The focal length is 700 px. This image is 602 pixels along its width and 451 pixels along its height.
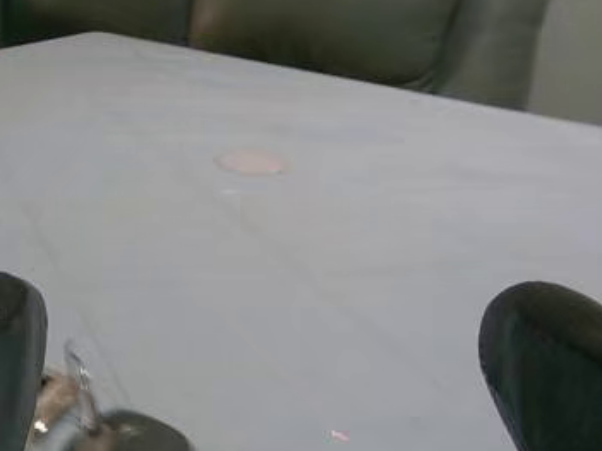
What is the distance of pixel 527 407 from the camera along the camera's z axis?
0.306 feet

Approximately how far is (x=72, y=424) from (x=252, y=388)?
0.06 metres

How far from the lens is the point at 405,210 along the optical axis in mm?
438

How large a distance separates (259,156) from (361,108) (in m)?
0.23

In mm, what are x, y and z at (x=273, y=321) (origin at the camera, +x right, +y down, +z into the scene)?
(-11, 39, 283)

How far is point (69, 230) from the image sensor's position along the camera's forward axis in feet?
1.11

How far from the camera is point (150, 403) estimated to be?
0.22 meters

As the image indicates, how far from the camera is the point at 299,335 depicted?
0.28 metres

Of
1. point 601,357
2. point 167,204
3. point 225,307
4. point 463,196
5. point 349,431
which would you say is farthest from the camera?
point 463,196

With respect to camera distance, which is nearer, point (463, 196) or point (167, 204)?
point (167, 204)

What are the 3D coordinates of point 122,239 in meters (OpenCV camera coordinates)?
(-0.088, 0.006, 0.338)

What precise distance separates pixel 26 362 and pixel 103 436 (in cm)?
11.6

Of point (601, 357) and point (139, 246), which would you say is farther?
point (139, 246)

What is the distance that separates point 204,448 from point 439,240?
0.22 m

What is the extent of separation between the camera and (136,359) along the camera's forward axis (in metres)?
0.24

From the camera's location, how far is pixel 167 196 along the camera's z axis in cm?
40.4

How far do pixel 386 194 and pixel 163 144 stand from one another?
163 millimetres

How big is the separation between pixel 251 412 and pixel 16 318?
0.15 m

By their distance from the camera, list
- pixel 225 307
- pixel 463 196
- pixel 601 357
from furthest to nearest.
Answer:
pixel 463 196, pixel 225 307, pixel 601 357

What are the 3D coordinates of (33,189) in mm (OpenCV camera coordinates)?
(-152, -21, 383)

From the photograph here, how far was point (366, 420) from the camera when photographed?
0.23 m

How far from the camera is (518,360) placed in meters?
0.10

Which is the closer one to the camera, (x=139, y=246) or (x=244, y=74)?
(x=139, y=246)
